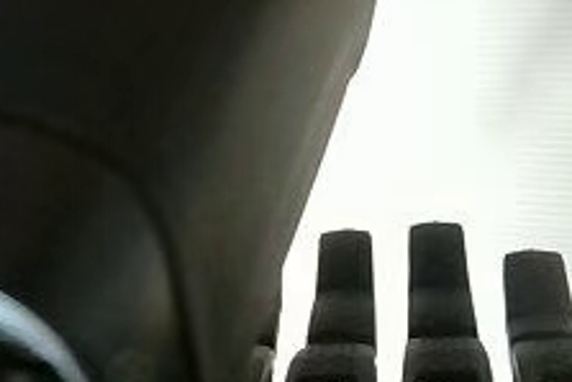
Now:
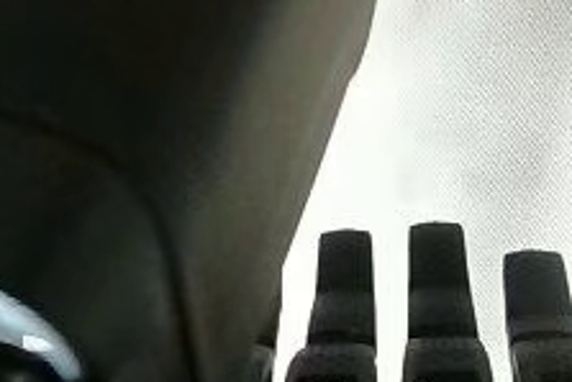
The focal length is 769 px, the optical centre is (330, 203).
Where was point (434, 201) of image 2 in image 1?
hidden
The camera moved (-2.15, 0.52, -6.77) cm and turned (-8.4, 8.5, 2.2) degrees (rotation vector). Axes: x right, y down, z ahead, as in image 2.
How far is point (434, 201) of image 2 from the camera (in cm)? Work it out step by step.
In image 1: hidden, so can't triangulate
Depth ≈ 48.9 cm
